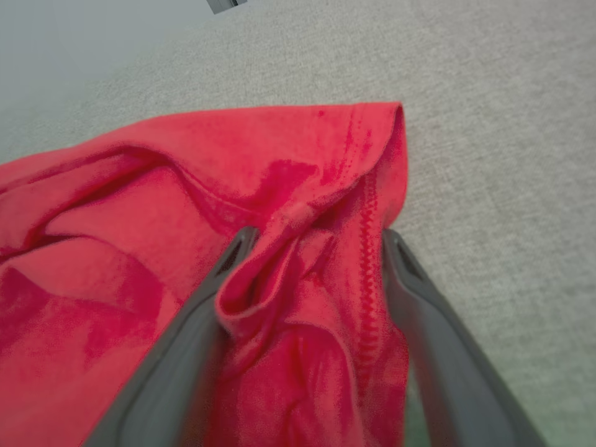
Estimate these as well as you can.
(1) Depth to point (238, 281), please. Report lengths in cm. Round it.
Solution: 8 cm.
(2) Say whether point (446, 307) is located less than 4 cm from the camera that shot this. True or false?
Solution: False.
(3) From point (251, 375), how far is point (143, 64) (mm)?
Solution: 247 mm.
